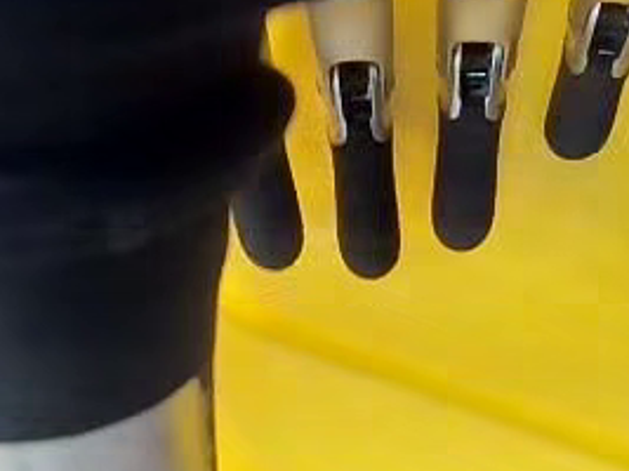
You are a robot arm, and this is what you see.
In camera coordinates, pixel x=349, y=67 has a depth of 128 mm.
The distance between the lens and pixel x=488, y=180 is 149 mm.
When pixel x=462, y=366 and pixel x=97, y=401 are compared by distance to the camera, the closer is pixel x=97, y=401.
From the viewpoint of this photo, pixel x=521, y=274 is 182 mm away.
